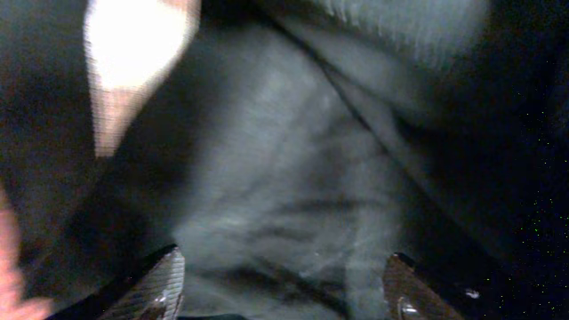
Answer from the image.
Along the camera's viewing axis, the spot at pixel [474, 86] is 0.14 meters out.
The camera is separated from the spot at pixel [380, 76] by 0.12 meters.
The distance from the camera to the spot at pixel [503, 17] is 0.13 meters.
